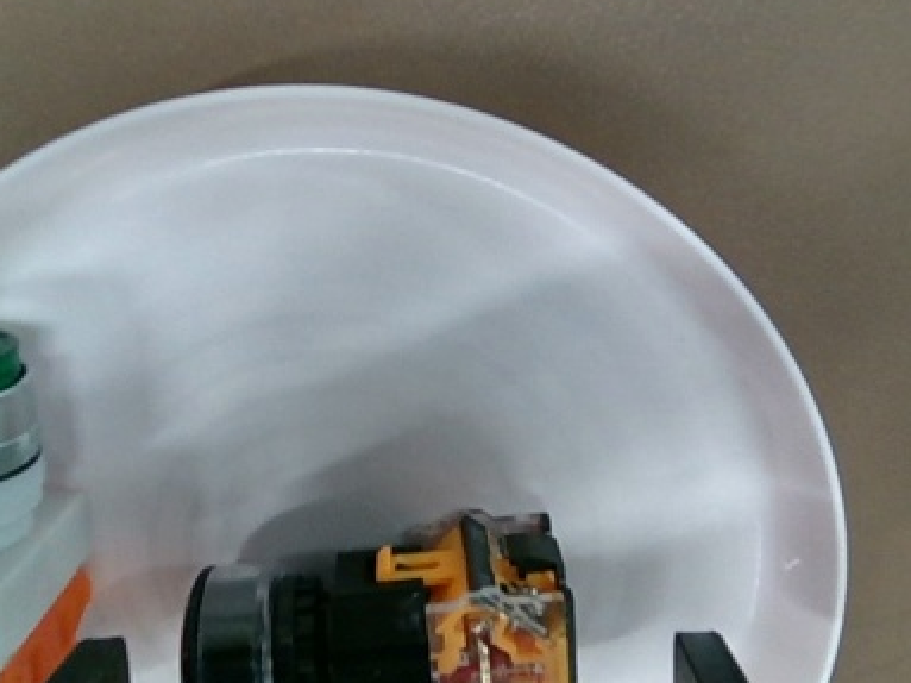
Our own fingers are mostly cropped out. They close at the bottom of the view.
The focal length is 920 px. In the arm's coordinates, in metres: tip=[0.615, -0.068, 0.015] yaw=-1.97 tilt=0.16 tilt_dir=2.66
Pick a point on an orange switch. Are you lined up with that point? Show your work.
Orange switch: pixel (386, 669)
Where the gripper would land: (401, 650)
Gap right in the picture ≈ -0.003 m
Gap up in the picture ≈ 0.001 m
Picture right, in the arm's axes = (cos(yaw), sin(yaw)) = (cos(-1.97), sin(-1.97)) = (-0.389, -0.921)
Picture up, in the arm's axes = (-sin(yaw), cos(yaw)) = (0.921, -0.389)
Move = gap right × picture right + gap up × picture up = -0.003 × (-0.389, -0.921) + 0.001 × (0.921, -0.389) = (0.002, 0.002) m
Target = tip + move = (0.615, -0.068) + (0.002, 0.002) = (0.617, -0.066) m
Length of the move = √(0.002² + 0.002²) = 0.003 m
Lined up (within 0.02 m)? 0.003 < 0.02, so yes
